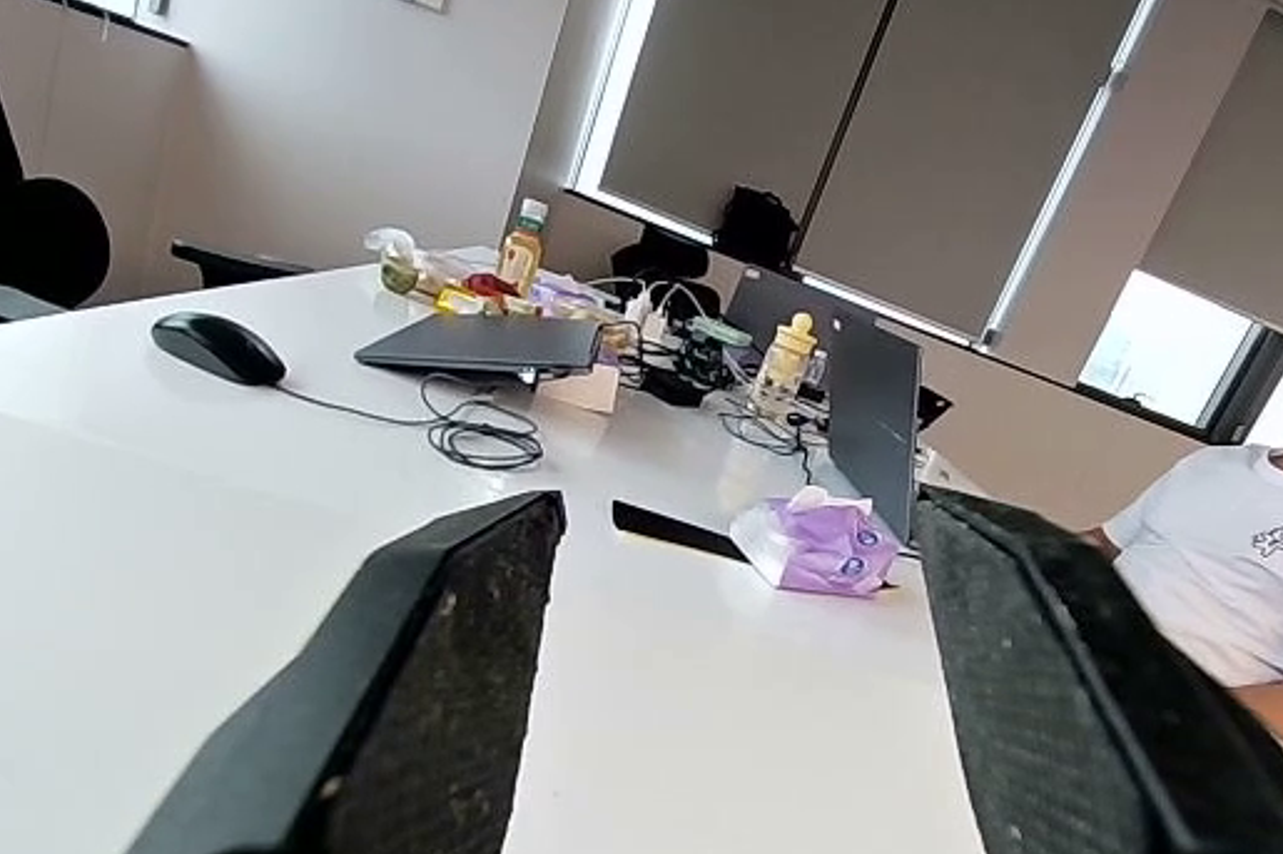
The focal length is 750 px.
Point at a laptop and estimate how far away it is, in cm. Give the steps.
Position in the image: (484, 347)
Edges: (380, 341), (597, 353)
Apparent size = sqrt((597 - 380)^2 + (353 - 341)^2) = 217 px
Physical size: about 24.0 cm
Distance = focal length * physical size / apparent size = 750 * 24.0 / 217 = 82.9 cm
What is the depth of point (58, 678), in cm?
28.8
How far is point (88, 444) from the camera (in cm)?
44.6
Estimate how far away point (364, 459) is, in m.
0.568
